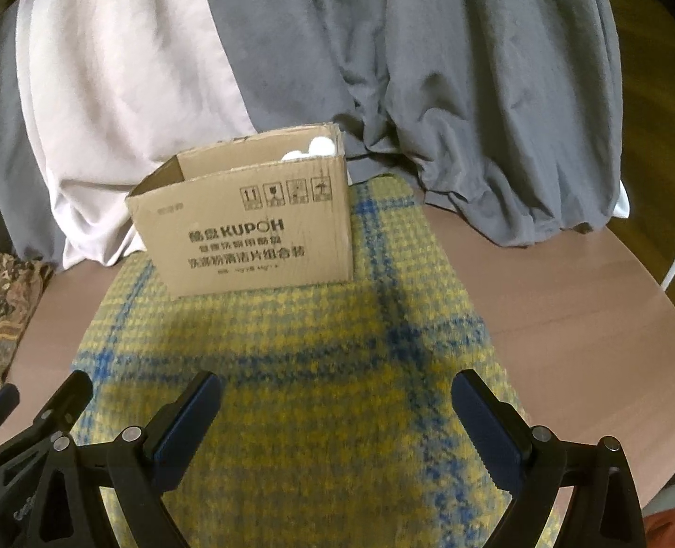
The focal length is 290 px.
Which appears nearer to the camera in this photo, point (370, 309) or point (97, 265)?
point (370, 309)

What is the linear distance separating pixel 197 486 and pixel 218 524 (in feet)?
0.12

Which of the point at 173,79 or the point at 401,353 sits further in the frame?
the point at 173,79

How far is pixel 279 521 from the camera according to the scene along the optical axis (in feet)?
0.48

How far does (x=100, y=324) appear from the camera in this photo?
31.6 cm

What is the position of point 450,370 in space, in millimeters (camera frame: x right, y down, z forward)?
(100, 84, 233)

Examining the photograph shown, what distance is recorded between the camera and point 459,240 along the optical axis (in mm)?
388

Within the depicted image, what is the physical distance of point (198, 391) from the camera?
0.280 feet

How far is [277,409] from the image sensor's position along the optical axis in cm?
22.1

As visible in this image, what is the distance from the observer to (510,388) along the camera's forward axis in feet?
0.69

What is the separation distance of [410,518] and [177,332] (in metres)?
0.30

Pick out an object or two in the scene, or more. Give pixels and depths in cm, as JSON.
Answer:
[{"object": "cloth", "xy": [308, 367], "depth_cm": 25.2}, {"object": "round brown table", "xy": [566, 306], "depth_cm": 27.6}]

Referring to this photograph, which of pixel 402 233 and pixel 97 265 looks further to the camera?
pixel 97 265

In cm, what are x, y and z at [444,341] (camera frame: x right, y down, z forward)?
(10.1, 6.3, 25.7)

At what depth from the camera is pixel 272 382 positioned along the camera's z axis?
243 mm

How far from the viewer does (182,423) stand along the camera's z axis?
0.07 meters

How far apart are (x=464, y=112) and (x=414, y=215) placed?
0.22 m

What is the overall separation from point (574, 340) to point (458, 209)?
0.884ft
